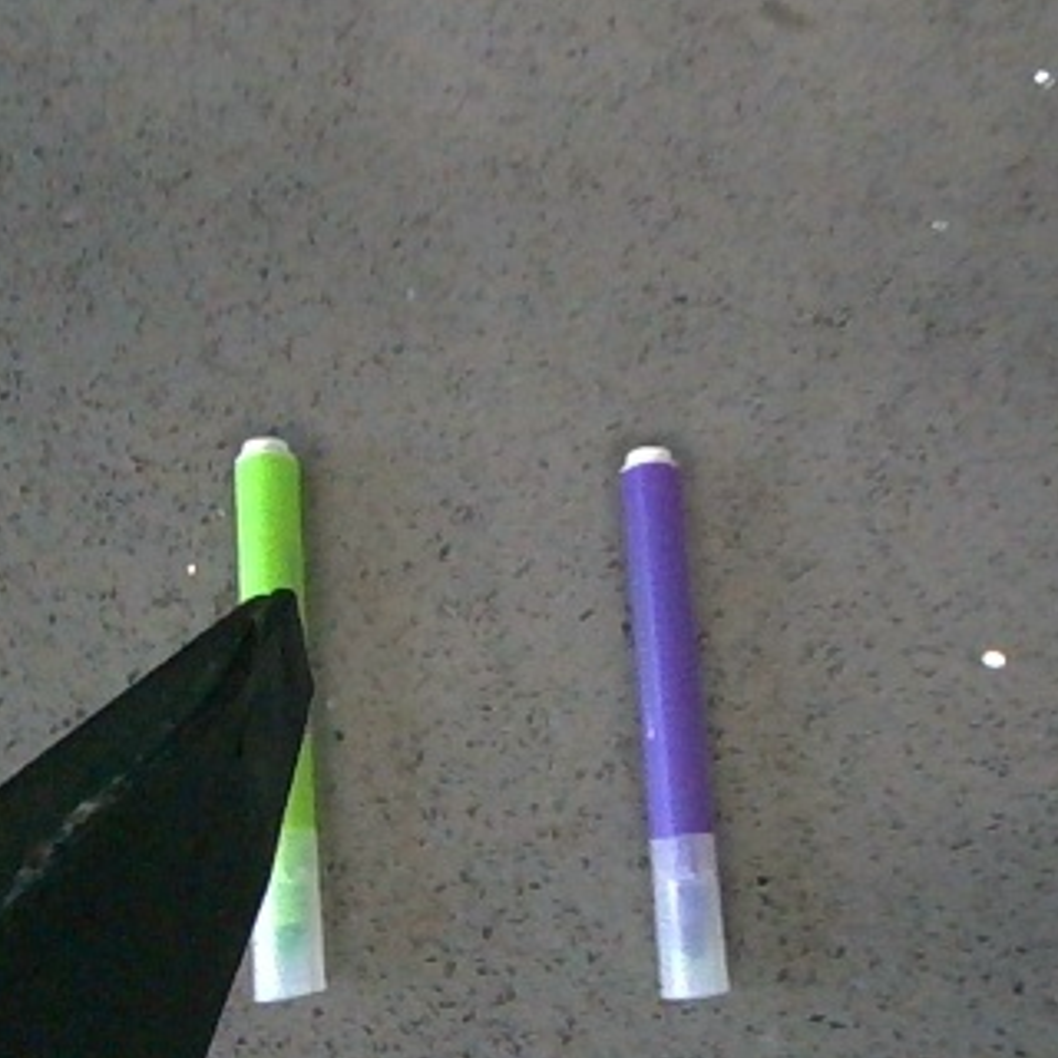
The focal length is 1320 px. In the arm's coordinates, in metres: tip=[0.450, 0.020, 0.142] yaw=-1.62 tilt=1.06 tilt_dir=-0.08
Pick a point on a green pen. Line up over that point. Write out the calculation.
Green pen: at (269, 477)
Going straight down, the gripper lands at: (671, 973)
Offset right in the image ≈ -0.105 m
Offset up in the image ≈ 0.112 m
Image right, in the arm's axes = (cos(yaw), sin(yaw)) = (cos(-1.62), sin(-1.62)) = (-0.049, -0.999)
Image up, in the arm's axes = (-sin(yaw), cos(yaw)) = (0.999, -0.049)
Move = offset right · image right + offset up · image up = -0.105 · (-0.049, -0.999) + 0.112 · (0.999, -0.049) = (0.117, 0.099) m
Target = tip + move = (0.450, 0.020) + (0.117, 0.099) = (0.567, 0.119) m
Distance to move = √(0.117² + 0.099²) = 0.153 m
Already lined up (within 0.02 m)? 0.153 ≥ 0.02, so no
